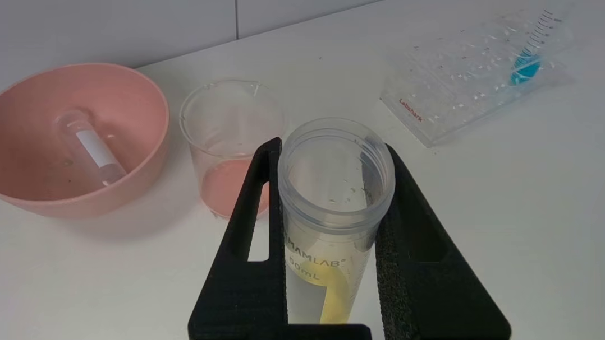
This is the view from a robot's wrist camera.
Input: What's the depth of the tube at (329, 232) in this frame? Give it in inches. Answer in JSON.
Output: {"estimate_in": 3.8}
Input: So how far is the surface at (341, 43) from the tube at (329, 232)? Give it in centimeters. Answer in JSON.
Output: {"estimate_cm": 45.0}
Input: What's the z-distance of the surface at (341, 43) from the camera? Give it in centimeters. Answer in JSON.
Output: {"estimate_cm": 50.0}
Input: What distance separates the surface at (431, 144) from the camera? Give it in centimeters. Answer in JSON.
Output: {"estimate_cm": 41.1}
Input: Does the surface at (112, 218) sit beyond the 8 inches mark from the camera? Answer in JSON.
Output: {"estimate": true}
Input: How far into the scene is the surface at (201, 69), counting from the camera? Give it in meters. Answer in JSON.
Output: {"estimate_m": 0.443}
